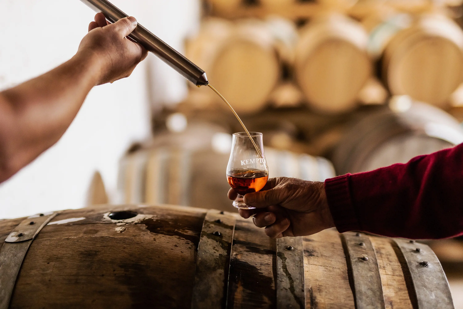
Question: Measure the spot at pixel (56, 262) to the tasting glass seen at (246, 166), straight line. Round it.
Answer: 12 inches.

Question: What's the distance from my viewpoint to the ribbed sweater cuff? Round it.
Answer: 32 inches.

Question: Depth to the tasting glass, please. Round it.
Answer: 32 inches.

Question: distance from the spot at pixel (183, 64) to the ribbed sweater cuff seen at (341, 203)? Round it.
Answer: 12 inches.

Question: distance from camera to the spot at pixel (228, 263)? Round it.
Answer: 30 inches.

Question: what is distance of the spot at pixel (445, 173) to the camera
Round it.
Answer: 30 inches.

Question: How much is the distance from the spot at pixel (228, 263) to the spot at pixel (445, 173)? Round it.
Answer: 13 inches.

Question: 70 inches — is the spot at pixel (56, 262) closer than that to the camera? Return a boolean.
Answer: True

